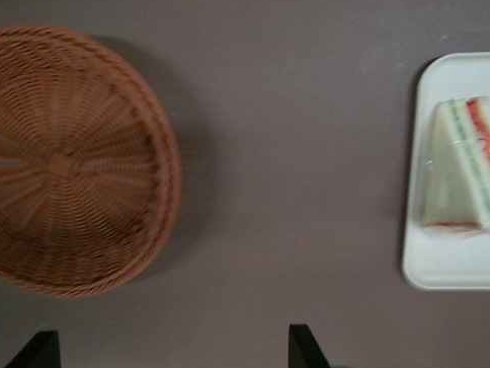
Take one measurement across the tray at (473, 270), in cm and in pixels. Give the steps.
Real size: about 26.9 cm
Edge pixels: (477, 53), (477, 289)
Apparent size = 289 - 53 = 236 px
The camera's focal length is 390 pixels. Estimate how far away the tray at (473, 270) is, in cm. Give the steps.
Depth = focal length * real size / apparent size = 390 * 26.9 / 236 = 44.5 cm
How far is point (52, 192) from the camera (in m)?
0.465
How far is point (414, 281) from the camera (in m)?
0.468
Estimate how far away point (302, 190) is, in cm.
45.6
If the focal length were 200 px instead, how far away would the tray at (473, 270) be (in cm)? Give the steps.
Depth = focal length * real size / apparent size = 200 * 26.9 / 236 = 22.8 cm
